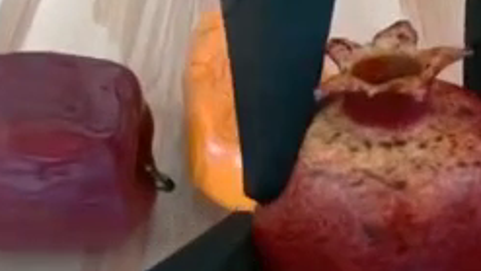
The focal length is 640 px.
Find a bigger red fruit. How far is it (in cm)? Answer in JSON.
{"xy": [10, 168], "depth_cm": 17.8}
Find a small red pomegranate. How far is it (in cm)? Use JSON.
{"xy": [396, 232], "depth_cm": 8.6}
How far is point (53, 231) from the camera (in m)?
0.191
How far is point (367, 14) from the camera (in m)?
0.330
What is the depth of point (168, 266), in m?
0.083
